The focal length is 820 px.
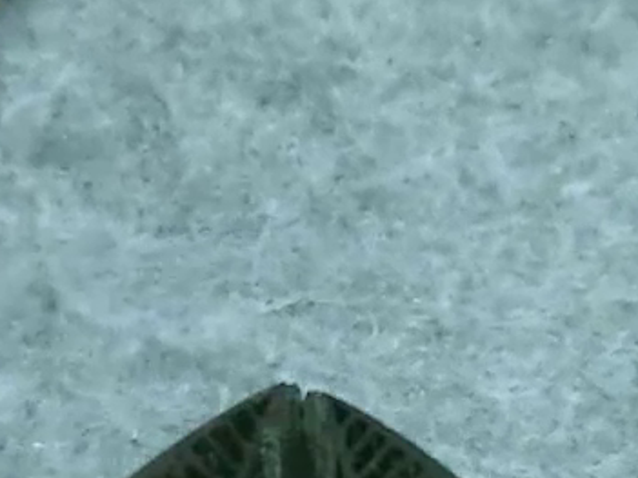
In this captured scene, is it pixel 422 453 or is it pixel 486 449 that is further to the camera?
pixel 486 449

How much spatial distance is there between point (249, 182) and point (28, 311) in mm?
44

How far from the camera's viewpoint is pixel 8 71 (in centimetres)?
14.3

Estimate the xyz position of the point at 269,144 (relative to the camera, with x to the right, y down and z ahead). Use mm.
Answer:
(-8, -16, 141)

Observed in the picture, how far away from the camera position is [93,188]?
0.142 m

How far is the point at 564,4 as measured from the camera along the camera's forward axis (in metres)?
0.138

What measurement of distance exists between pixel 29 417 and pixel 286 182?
6.0 cm

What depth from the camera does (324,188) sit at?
14.0 cm

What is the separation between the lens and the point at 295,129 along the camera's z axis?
14.0cm

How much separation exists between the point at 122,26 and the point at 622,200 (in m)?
0.090

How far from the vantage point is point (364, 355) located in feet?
0.463

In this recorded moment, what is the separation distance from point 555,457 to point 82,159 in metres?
0.096

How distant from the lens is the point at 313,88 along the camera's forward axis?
0.140 meters

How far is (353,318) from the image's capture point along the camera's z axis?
14.1cm

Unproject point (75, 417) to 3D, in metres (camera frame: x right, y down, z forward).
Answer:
(-0.042, 0.031, 0.143)

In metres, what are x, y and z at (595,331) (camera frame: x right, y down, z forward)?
(0.048, 0.016, 0.139)

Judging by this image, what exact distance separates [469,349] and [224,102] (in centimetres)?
6.0

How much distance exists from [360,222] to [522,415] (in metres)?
0.044

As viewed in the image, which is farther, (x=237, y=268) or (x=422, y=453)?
(x=237, y=268)

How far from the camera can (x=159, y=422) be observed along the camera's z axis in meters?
0.143

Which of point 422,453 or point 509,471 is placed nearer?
point 422,453
